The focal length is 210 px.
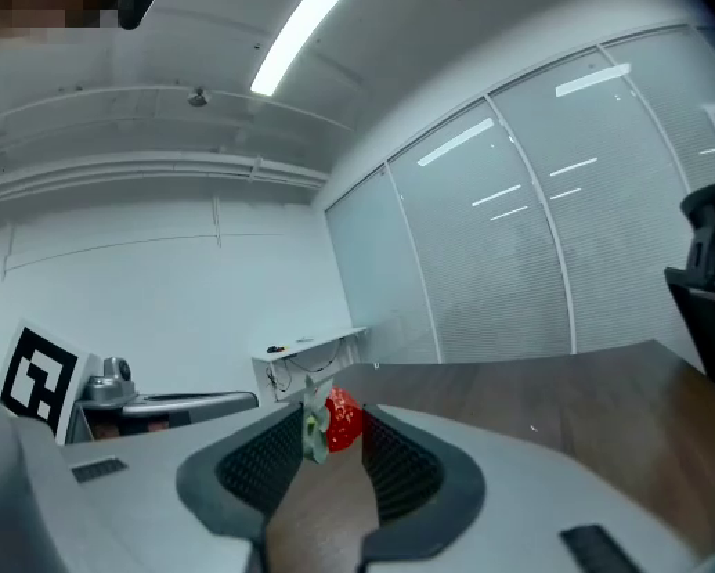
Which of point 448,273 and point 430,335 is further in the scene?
point 430,335

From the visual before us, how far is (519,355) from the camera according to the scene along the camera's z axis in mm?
1313

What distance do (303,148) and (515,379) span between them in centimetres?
330.6

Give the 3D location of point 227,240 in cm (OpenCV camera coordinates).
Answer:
(-140.9, -53.6, 202.3)

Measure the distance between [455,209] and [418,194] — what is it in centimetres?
36.9

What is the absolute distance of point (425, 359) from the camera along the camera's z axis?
74.41 inches

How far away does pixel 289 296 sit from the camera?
2.30 meters

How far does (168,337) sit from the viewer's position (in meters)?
1.45

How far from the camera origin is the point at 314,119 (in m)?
2.32

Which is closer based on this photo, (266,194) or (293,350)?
(293,350)

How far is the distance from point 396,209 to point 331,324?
149.1cm

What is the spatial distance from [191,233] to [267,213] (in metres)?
0.93

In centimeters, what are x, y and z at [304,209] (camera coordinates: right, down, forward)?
(-70.1, -106.2, 273.7)

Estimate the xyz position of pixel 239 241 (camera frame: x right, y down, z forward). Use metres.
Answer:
(-1.299, -0.526, 2.107)

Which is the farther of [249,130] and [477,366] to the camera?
[249,130]

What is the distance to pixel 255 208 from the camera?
7.597 ft

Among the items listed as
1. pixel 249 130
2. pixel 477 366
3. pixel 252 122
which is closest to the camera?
pixel 477 366

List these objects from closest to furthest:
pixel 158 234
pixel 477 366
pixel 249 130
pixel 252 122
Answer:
pixel 477 366
pixel 158 234
pixel 252 122
pixel 249 130

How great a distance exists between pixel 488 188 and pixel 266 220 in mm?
2285

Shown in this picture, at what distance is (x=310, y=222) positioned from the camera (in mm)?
2724

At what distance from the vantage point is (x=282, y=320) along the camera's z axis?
219.3cm

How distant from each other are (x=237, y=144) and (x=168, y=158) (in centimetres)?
102.2

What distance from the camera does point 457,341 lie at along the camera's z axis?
166.1 centimetres
